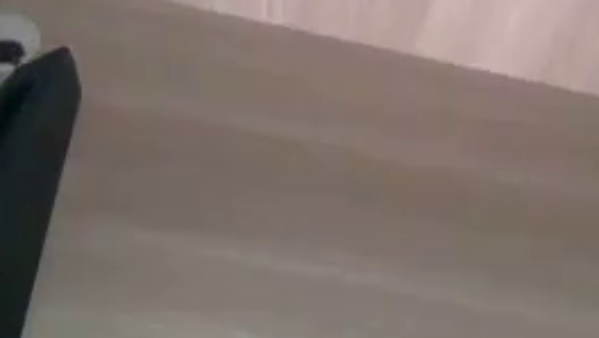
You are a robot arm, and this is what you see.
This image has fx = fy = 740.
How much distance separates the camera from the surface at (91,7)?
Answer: Around 0.584 m.
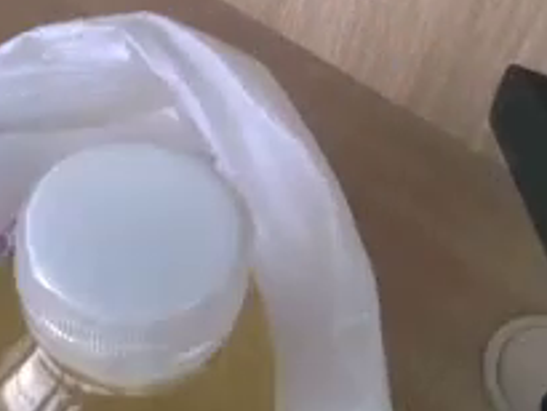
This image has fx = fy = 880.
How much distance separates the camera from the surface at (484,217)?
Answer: Around 0.408 m.
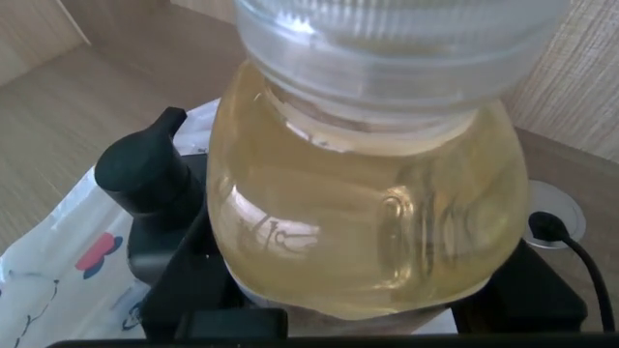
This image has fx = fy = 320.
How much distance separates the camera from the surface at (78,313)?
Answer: Around 0.202 m.
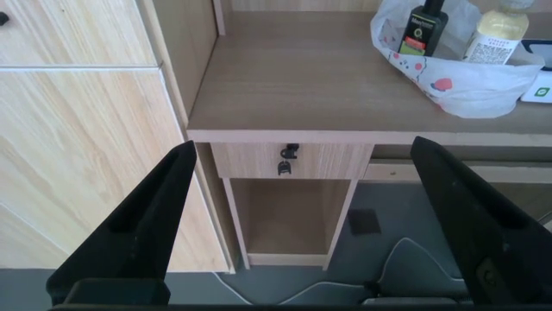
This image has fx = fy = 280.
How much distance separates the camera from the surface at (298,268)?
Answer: Around 1.005 m.
